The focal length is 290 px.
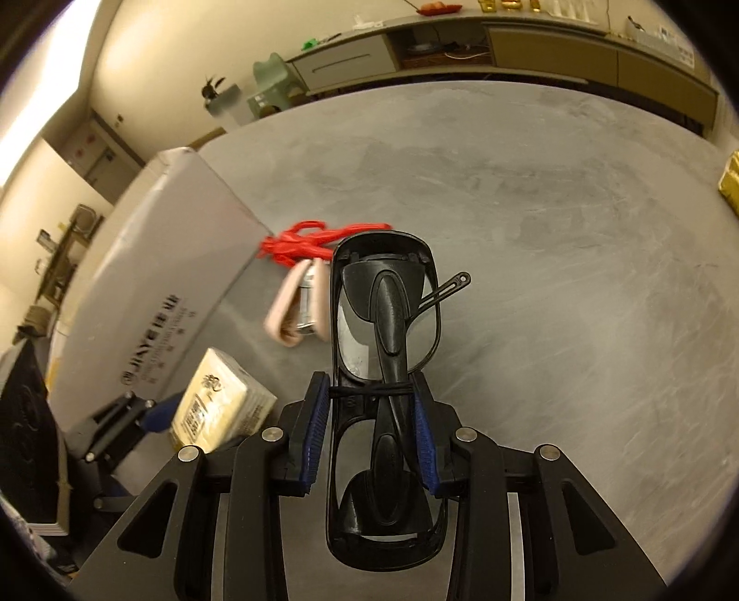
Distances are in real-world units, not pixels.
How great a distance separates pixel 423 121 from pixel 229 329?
273 mm

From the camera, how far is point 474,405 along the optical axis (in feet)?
0.393

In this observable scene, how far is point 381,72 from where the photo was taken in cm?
100.4

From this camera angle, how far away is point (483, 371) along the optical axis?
0.412 feet

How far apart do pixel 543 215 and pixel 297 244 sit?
17.8 centimetres

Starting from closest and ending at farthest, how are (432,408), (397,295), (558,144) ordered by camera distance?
(432,408), (397,295), (558,144)

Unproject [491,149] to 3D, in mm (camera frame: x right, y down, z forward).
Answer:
(104, -136, 201)

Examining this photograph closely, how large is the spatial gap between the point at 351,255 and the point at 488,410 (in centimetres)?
9.9

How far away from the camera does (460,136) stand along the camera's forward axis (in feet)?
0.715

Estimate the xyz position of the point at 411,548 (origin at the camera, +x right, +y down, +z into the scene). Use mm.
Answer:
(15, 89, 76)

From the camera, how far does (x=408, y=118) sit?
25.2 cm

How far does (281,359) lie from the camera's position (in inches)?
7.54

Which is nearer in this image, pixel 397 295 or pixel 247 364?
pixel 397 295

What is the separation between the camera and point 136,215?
0.158 metres

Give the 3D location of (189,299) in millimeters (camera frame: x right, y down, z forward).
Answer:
(-161, -7, 217)

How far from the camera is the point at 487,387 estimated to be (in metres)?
0.122

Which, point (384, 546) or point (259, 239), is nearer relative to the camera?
point (384, 546)

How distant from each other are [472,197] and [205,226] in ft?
0.686

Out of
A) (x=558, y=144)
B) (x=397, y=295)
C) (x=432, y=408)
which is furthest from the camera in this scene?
(x=558, y=144)

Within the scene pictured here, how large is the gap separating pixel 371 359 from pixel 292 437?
5.1cm

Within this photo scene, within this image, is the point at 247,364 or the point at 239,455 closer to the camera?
the point at 239,455

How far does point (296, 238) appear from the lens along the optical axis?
0.691 ft

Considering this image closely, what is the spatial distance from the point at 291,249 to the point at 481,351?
0.504 ft
